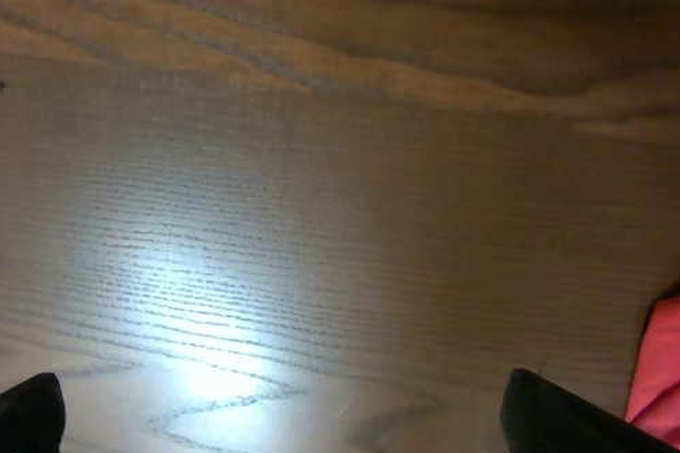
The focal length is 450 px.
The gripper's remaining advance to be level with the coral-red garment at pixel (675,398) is 13.8 cm.
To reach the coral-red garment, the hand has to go right.
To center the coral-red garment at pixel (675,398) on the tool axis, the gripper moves 24.2 cm right and 12.7 cm down.
